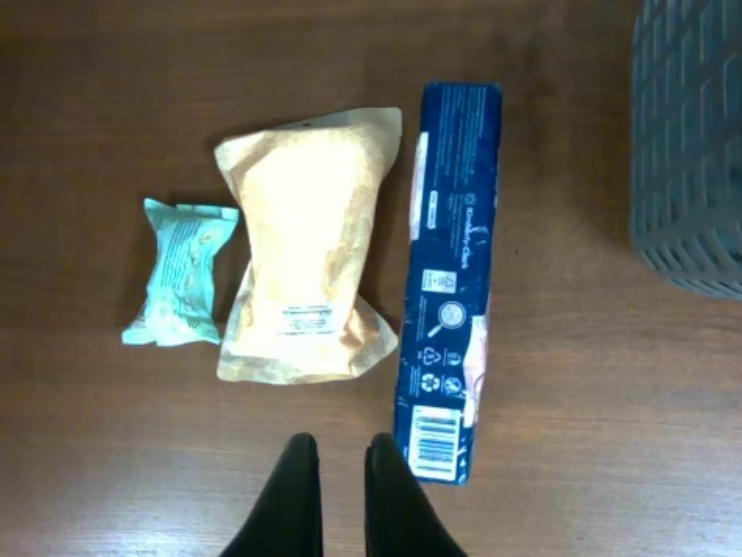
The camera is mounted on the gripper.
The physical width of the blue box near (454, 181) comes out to 2.1 in.
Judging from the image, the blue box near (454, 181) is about 10.4 in long.
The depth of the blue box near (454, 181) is 13.2 in.
